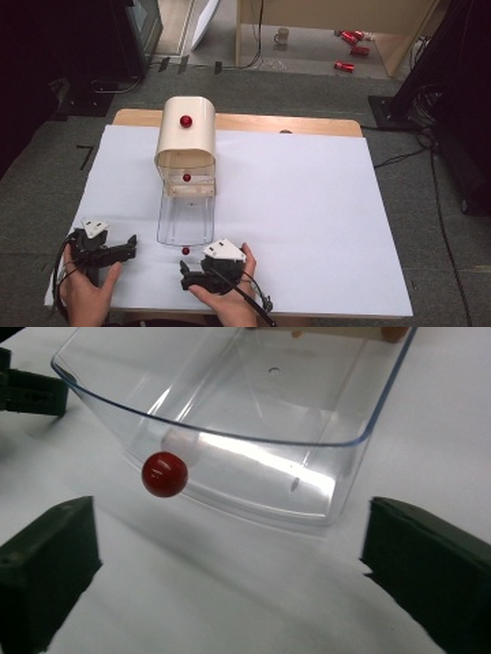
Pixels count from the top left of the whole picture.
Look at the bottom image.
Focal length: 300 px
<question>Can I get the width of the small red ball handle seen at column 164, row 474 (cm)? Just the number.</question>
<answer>1.7</answer>
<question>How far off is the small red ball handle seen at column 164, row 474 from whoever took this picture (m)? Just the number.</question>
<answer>0.109</answer>
